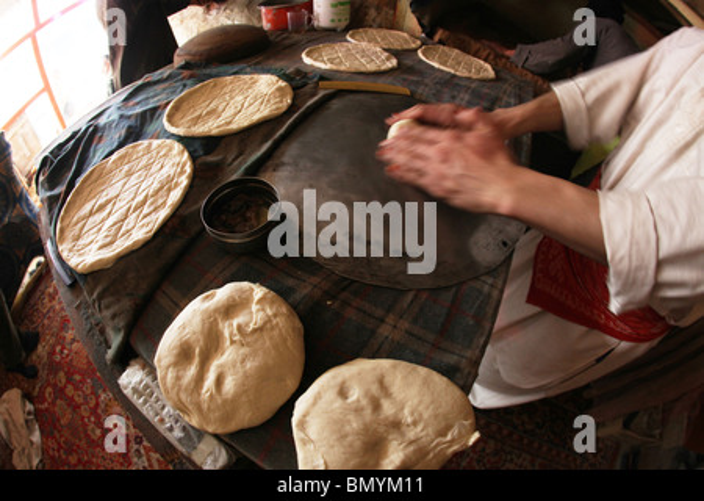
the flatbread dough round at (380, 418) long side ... 22.4 centimeters.
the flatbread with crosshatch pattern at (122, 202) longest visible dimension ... 28.9 centimeters.
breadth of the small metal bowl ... 12.5 centimeters.
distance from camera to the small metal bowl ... 67.3 centimeters.
